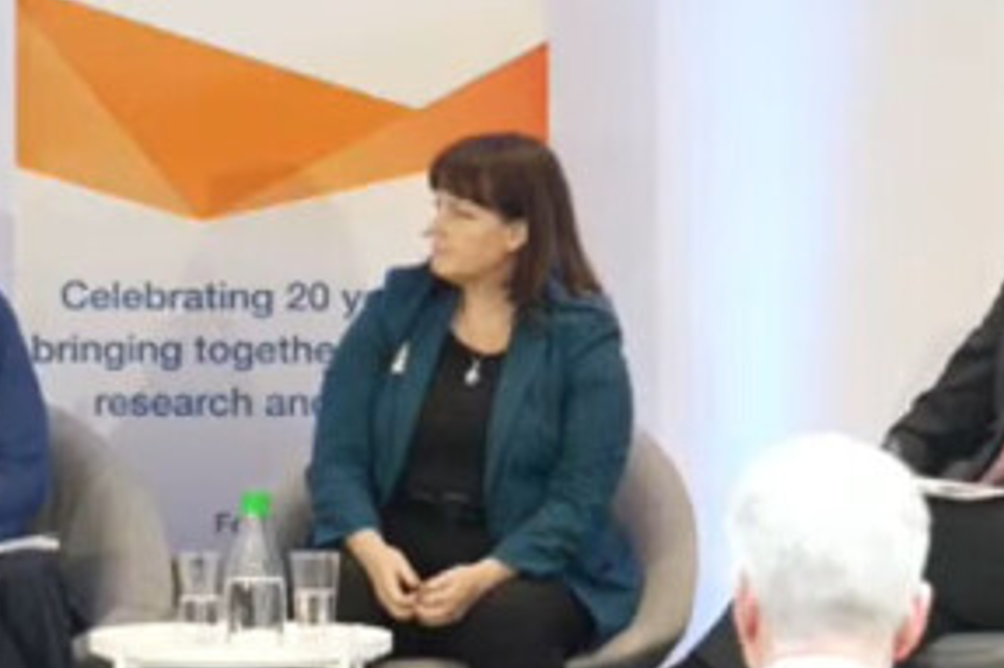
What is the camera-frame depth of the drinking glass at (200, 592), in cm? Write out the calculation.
Edges: (196, 550), (198, 626)
Physical size parallel to the image plane ≈ 13.6 cm
Size in the image = √((198 - 196)² + (626 - 550)²) = 76 px
Focal length ≈ 3820 px
Distance from the camera = focal length × physical size / size in the image = 3820 × 13.6 / 76 = 683.6 cm
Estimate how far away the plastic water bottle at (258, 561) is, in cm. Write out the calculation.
Edges: (255, 490), (255, 631)
Physical size parallel to the image plane ≈ 24.6 cm
Size in the image = 631 - 490 = 141 px
Distance from the camera = focal length × physical size / size in the image = 3820 × 24.6 / 141 = 666.5 cm
